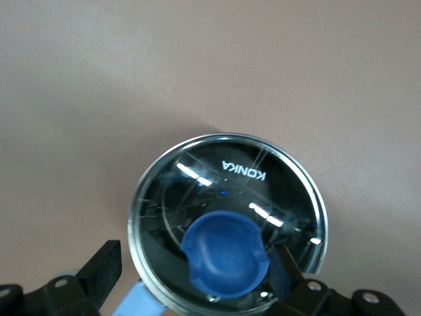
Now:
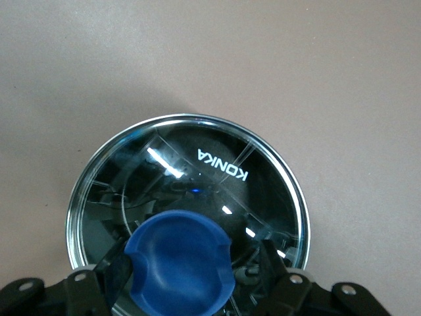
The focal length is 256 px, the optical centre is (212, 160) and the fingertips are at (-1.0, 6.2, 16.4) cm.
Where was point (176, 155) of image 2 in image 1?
[206, 168]
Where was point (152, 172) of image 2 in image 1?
[189, 184]
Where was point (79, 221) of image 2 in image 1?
[137, 233]
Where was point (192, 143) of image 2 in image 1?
[216, 155]
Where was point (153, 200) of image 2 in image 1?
[192, 207]
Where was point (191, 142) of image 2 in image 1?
[215, 155]
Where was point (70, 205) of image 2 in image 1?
[129, 222]
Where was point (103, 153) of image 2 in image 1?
[147, 176]
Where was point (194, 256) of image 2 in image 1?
[234, 245]
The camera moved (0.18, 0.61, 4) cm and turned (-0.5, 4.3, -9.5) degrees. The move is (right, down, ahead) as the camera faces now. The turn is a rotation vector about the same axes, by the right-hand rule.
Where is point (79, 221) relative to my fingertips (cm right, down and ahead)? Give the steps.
In image 1: (137, 233)
Lens distortion: small
Corrected for the turn = (137, 233) rotated by (0.5, -4.3, 9.5) degrees = (105, 217)
Disparity in x = 105 − 79 = 26 px
Pixels from centre = 105 − 212 = -107 px
Depth = (focal length × move right − pixels from centre × move ahead) ÷ disparity = (256 × 0.18 − (-107) × 4) ÷ 26 = (46.08 − (-428)) ÷ 26 = 474.08 ÷ 26 = 18.2 cm
Right of the camera ≈ -9.6 cm
Down from the camera ≈ 4.4 cm
From the fingertips = (right, down, depth) − fingertips = (-9.6, 4.4, 18.2) − (-1.0, 6.2, 16.4) = (-8.6, -1.8, 1.8) cm
If I closed now, would that point be between the fingertips? no
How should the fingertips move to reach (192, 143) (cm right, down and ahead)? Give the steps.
In image 1: (216, 155)
Lens distortion: small, but the parallax is too slight for a reliable depth
Depth by eye ≈ 17.0 cm
Right of the camera = (x − centre x) × depth ÷ focal length = (192 − 212) × 17.0 ÷ 256 = -1.3 cm
Down from the camera = (y − centre y) × depth ÷ focal length = (143 − 160) × 17.0 ÷ 256 = -1.1 cm
From the fingertips = (right, down, depth) − fingertips = (-1.3, -1.1, 17.0) − (-1.0, 6.2, 16.4) = (-0.3, -7.3, 0.6) cm
If I closed now, would that point be between the fingertips? no
